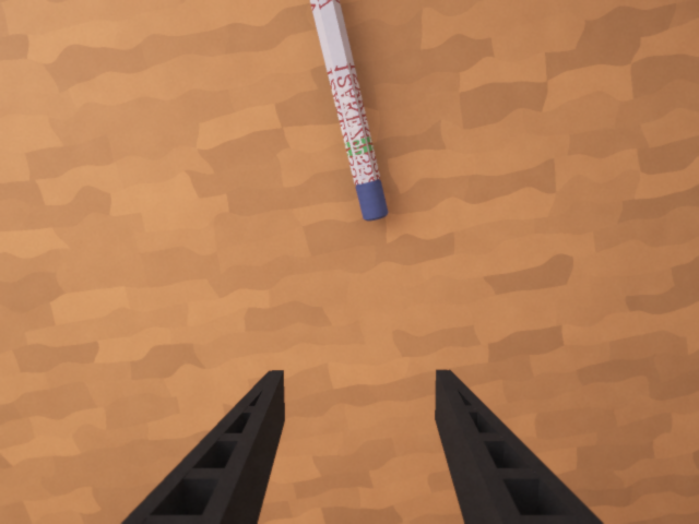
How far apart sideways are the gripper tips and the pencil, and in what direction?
left: 0.004 meters
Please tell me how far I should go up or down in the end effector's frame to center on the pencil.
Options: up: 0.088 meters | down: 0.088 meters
up: 0.088 meters
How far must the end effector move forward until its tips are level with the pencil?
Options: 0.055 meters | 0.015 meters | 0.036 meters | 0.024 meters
0.055 meters
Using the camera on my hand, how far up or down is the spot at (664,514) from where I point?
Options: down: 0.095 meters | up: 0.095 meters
down: 0.095 meters
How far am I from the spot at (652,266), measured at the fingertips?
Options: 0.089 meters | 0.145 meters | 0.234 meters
0.145 meters
